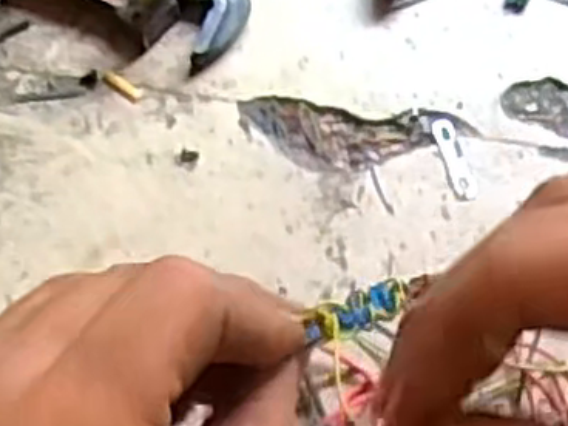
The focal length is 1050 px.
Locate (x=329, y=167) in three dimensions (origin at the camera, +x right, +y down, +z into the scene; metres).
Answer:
(0.033, -0.034, 0.776)

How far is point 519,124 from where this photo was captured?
0.783 m

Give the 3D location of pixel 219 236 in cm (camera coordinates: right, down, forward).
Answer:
(-4.4, 1.6, 75.2)

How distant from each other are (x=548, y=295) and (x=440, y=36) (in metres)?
0.636

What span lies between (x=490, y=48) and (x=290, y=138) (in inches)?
6.86

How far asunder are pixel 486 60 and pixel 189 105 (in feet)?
0.762

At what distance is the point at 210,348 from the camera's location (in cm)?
21.4

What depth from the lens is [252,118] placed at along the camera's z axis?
79.3cm

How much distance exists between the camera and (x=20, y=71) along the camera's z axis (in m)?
0.814

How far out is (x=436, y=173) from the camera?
769 millimetres

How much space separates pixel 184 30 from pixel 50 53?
102mm

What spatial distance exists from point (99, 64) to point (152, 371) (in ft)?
2.102

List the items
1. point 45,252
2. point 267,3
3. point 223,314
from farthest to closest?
point 267,3 > point 45,252 > point 223,314

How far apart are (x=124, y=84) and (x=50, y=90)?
0.056 metres

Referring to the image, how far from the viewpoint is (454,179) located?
0.765 m

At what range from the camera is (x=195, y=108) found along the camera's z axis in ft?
2.607

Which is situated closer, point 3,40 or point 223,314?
point 223,314

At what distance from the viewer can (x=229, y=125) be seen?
790 mm

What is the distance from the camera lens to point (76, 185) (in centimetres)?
77.5

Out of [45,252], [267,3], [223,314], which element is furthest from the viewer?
[267,3]

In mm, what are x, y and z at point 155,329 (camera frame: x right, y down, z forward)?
(-24, 22, 206)

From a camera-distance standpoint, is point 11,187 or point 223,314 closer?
point 223,314
